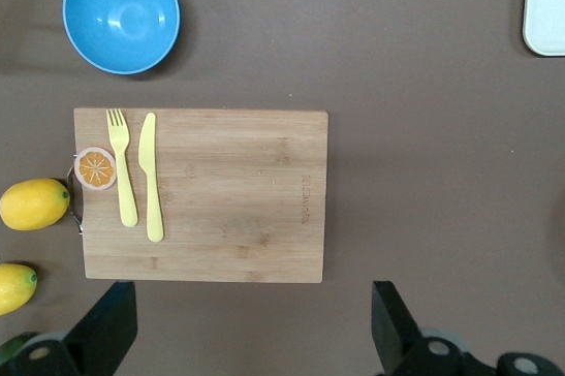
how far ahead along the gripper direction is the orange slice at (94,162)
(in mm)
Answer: About 366mm
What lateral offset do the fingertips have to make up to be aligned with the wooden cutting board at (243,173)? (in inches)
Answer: Left by 1.6in
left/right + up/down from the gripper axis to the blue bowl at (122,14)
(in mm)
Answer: Left by 189mm, up by 188mm
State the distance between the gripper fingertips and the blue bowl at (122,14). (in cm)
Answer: About 44.5cm
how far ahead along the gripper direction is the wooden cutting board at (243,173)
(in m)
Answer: About 0.370m
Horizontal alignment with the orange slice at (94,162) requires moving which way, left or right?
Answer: Left
